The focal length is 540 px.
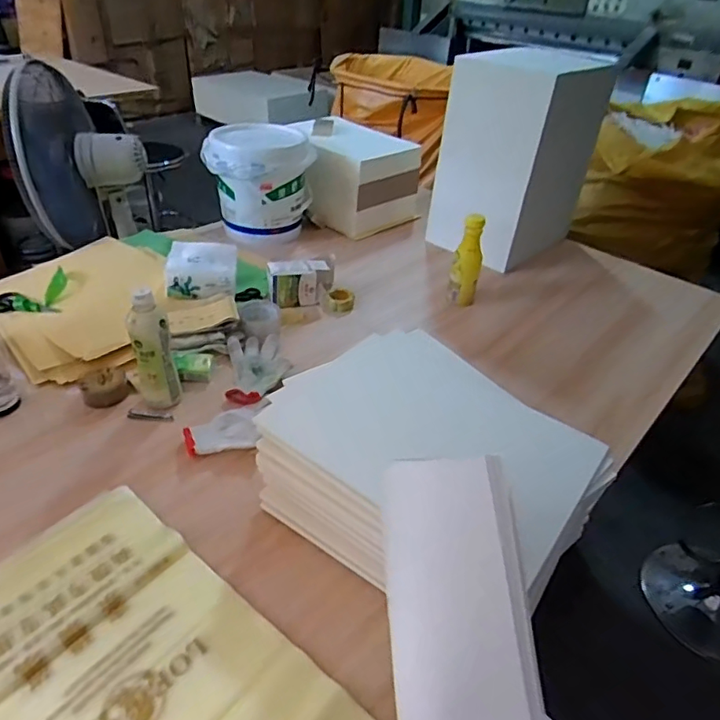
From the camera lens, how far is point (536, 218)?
1.572m

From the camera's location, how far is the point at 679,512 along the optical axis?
1729 mm

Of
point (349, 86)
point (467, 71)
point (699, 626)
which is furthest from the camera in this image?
point (349, 86)

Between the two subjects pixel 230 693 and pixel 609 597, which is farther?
pixel 609 597

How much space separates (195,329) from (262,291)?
215mm

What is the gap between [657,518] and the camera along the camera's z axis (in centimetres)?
177.3

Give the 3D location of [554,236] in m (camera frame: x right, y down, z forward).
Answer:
(0.569, -0.360, 1.583)

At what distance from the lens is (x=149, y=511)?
738 millimetres

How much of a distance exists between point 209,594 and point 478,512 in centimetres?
38.8

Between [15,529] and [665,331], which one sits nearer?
[15,529]

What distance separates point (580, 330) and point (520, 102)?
0.499 m

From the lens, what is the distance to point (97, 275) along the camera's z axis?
45.67 inches

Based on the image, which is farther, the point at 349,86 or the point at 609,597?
the point at 349,86

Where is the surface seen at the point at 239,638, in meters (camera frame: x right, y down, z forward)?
(-0.137, 0.316, 0.614)

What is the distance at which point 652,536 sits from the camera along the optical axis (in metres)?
1.773

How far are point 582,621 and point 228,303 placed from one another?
1260mm

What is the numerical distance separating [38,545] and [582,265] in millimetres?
1304

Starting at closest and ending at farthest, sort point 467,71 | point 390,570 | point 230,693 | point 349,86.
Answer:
1. point 390,570
2. point 230,693
3. point 467,71
4. point 349,86

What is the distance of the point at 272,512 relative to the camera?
749 millimetres

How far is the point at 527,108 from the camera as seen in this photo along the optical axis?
112.7 centimetres

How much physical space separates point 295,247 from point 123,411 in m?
0.712

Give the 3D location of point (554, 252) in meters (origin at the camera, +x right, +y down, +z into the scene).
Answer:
(0.559, -0.308, 1.553)

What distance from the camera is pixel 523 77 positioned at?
1.108 m
